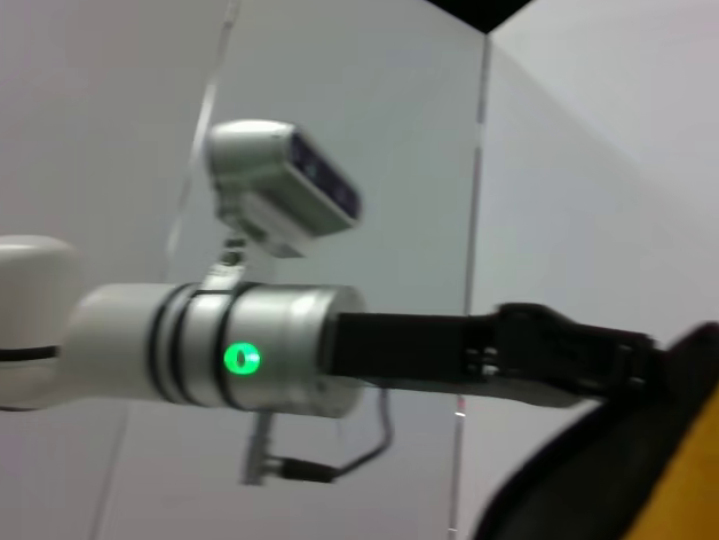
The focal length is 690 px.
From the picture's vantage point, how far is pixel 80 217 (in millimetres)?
638

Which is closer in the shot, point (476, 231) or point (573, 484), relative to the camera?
point (573, 484)

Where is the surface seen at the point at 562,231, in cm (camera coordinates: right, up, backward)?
(22.5, 4.3, -76.8)

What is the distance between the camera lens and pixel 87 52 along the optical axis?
0.673 metres

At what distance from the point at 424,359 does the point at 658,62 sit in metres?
0.604

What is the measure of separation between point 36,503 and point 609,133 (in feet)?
2.159

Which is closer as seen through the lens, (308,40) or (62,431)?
(62,431)

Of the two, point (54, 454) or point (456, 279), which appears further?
point (456, 279)

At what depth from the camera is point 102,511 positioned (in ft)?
1.982

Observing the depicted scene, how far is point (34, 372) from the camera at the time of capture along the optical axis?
32.0 centimetres

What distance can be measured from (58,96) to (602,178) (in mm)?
548

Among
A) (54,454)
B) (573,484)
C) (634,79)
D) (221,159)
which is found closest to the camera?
(573,484)

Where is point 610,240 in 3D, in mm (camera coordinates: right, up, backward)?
(256, 30, -707)

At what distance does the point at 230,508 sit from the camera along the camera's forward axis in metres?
0.657

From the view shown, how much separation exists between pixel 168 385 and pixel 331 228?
0.113 metres

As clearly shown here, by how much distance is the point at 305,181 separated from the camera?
314mm

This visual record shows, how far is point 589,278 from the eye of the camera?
0.717 m

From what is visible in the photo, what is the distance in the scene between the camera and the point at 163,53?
71.4 cm

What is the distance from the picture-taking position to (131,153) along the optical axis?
2.216 ft

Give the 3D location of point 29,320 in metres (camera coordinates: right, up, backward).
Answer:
(-0.159, -0.024, -0.340)

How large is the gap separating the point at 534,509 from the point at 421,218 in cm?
62.4

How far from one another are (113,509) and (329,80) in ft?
1.683

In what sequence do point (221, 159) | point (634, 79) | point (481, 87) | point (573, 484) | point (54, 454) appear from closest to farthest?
point (573, 484)
point (221, 159)
point (54, 454)
point (634, 79)
point (481, 87)
